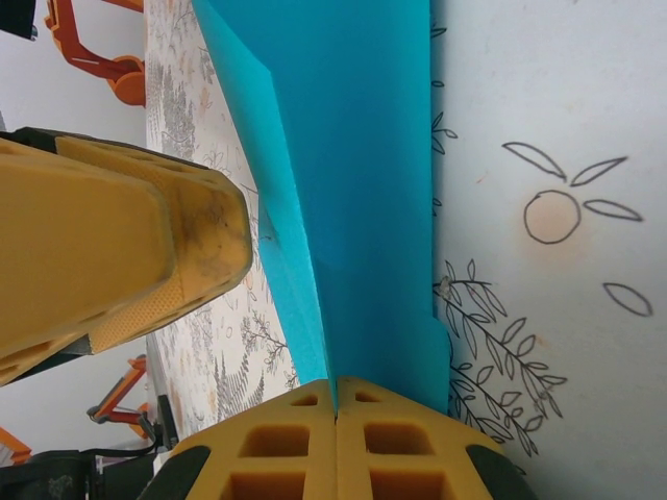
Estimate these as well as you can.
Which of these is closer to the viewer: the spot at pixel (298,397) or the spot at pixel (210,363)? the spot at pixel (298,397)
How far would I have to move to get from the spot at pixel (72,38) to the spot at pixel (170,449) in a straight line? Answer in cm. ~49.9 centimetres
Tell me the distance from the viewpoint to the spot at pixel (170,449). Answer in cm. ~42.3 centimetres
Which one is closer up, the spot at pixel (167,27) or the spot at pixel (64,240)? the spot at pixel (64,240)
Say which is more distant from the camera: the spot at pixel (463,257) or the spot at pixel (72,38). the spot at pixel (72,38)
